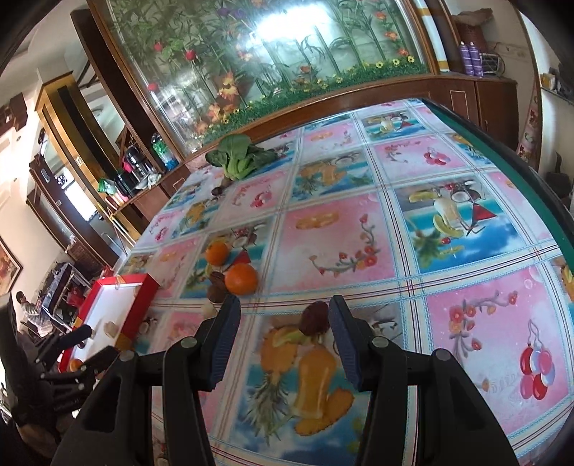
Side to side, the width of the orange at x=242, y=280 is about thirty-three millimetres.
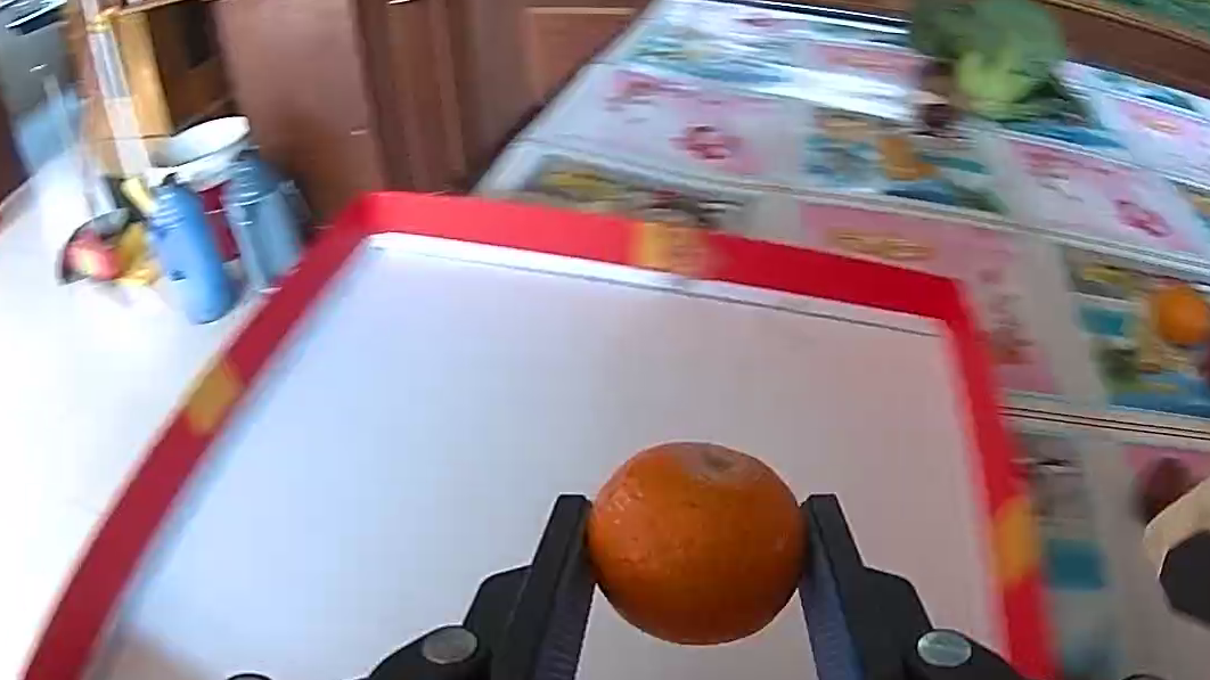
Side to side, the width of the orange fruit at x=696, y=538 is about thirty-one millimetres.
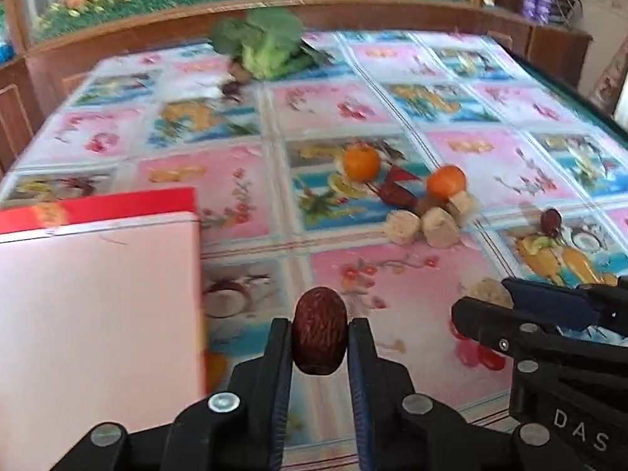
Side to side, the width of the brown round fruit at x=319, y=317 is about fifteen millimetres.
